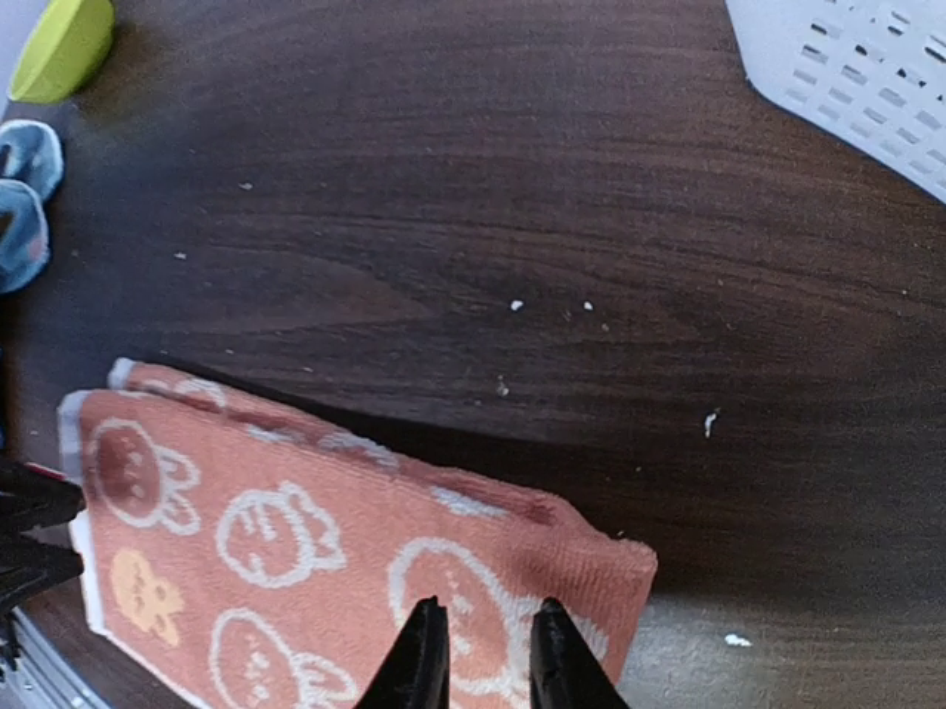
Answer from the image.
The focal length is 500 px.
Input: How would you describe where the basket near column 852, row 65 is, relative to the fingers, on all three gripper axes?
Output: Right 0.082 metres; up 0.115 metres; forward 0.036 metres.
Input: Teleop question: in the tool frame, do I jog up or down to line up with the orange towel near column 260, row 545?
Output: Down.
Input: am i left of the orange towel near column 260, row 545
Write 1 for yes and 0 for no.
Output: 0
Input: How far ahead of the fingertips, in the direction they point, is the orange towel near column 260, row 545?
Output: 0.052 metres.
